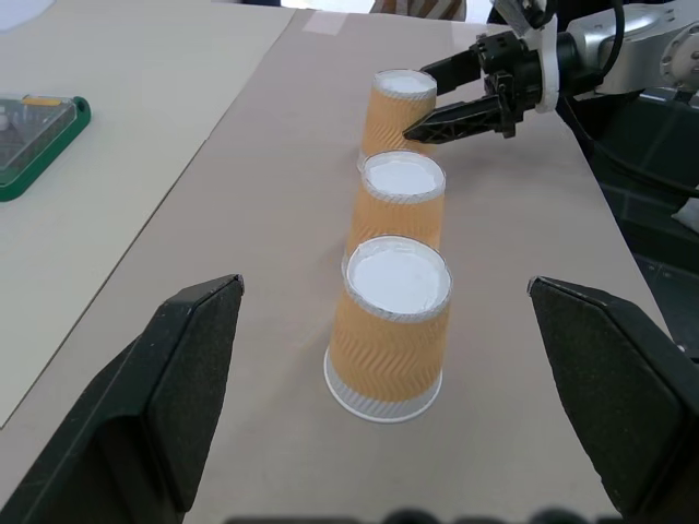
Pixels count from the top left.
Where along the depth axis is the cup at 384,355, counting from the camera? About 7.8 in.
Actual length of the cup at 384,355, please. About 4.0 in.
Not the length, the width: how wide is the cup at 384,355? About 2.1 in.
